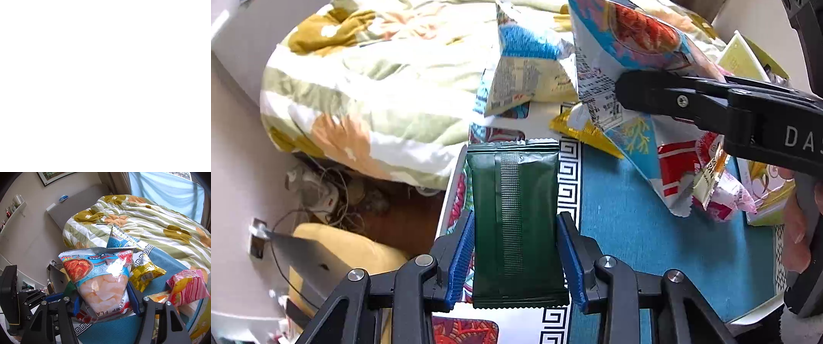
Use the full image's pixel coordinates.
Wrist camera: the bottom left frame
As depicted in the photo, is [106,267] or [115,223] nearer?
[106,267]

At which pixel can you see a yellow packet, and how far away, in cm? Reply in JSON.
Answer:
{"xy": [145, 275], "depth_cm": 17.2}

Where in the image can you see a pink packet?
(188,287)

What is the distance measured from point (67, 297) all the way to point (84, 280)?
0.027 metres

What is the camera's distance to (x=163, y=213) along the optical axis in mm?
557

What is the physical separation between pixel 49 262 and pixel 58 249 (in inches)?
9.67

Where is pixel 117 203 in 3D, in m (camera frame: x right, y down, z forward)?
(0.149, -0.717, 0.803)

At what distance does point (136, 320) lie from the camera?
0.159 m

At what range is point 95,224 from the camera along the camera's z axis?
0.732 meters

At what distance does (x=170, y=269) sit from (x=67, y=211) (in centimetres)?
108.8

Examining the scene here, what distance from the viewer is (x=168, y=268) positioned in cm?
19.7

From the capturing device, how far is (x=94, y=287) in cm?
8.0

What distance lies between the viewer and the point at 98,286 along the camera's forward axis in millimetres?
81

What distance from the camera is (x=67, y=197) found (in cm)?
67.5

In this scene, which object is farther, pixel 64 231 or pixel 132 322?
pixel 64 231

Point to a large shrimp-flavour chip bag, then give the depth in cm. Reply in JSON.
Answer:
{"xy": [103, 276], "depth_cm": 8.5}

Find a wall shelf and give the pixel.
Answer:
[14, 210]

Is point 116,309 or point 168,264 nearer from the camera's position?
point 116,309

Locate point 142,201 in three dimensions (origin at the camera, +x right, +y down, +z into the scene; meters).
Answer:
(0.481, -0.783, 0.749)

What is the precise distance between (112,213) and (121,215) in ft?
0.354

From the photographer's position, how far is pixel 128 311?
0.269ft
